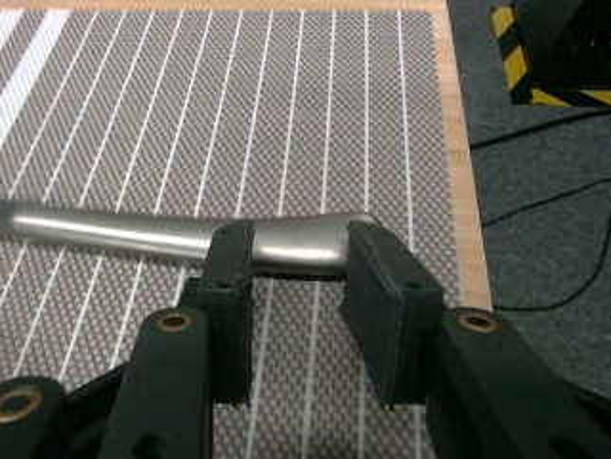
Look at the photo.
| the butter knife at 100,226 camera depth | 4.6 in |
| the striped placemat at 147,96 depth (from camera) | 5.8 in |
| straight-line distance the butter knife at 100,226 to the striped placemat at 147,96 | 2.2 in |
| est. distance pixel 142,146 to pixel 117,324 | 2.4 in |
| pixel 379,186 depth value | 5.1 in |
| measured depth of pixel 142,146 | 5.4 in |
